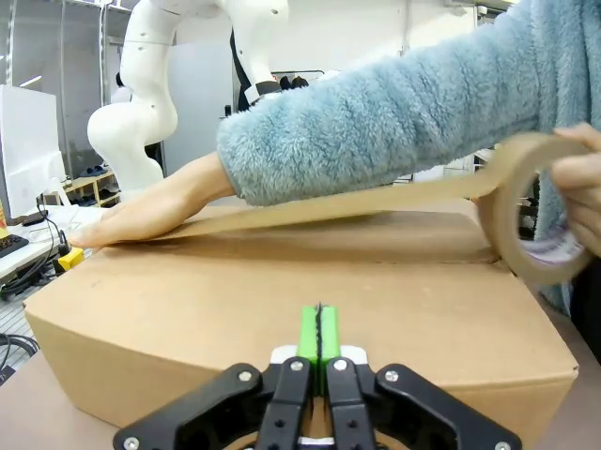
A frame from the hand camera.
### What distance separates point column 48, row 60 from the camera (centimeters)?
~207.1 cm

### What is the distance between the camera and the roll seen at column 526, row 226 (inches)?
~97.9 in

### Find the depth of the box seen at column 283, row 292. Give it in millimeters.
~209 mm

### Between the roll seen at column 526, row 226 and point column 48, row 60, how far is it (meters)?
~4.501 m

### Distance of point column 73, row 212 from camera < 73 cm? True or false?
false

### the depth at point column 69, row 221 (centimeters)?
~91.5 cm

